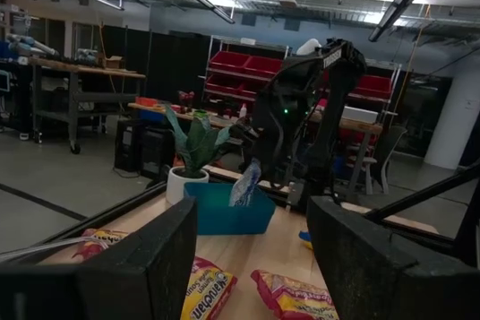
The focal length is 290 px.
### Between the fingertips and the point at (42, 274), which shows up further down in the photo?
the point at (42, 274)

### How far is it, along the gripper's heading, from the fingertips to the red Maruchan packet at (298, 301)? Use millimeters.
197

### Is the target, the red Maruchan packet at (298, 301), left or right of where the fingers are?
right

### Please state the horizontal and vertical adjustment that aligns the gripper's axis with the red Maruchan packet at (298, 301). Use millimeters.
79 to the right, then 247 down

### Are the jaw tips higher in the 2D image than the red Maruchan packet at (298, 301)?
yes

